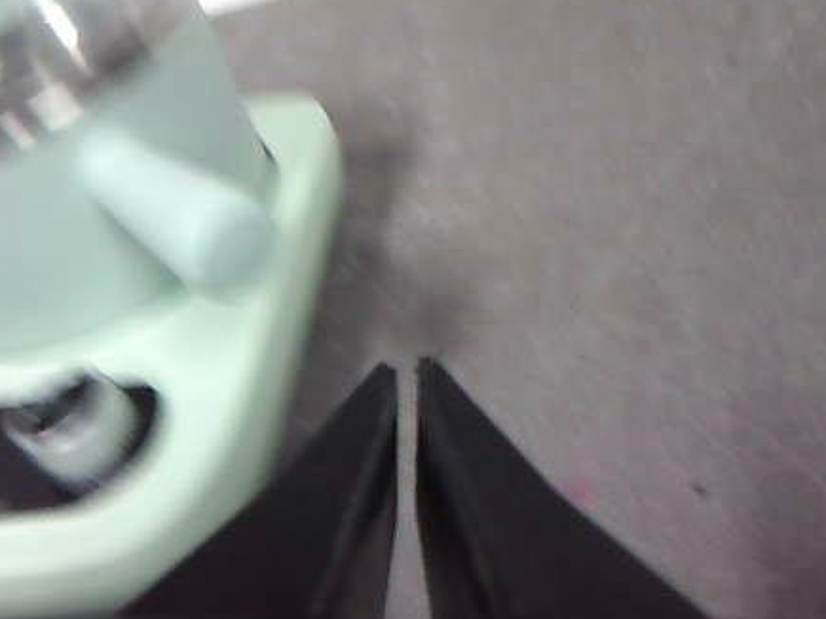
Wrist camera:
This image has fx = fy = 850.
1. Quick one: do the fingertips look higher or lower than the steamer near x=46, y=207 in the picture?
In the picture, the fingertips appear lower than the steamer near x=46, y=207.
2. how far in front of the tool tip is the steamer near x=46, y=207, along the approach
About 16.7 centimetres along the axis.
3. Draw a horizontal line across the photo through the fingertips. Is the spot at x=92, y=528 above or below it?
In the photo, the spot at x=92, y=528 is below the fingertips.
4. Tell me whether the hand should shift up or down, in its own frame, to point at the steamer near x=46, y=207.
The gripper should go down.
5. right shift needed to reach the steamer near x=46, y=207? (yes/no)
no
